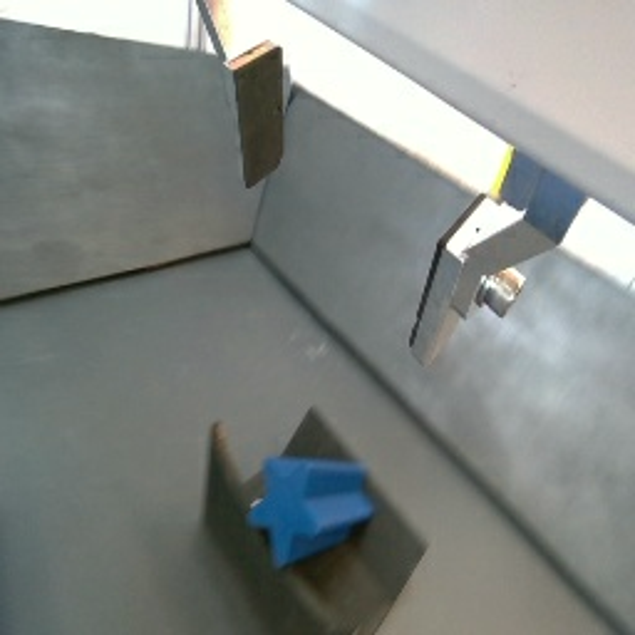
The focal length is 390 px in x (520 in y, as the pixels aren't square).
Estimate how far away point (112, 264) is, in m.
0.430
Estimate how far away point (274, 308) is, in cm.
47.9
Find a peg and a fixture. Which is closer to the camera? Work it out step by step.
Peg: pixel (311, 504), depth ≈ 21.0 cm
Fixture: pixel (353, 586), depth ≈ 26.9 cm
Comparison: 21.0 < 26.9
Closer: peg
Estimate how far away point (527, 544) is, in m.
0.340
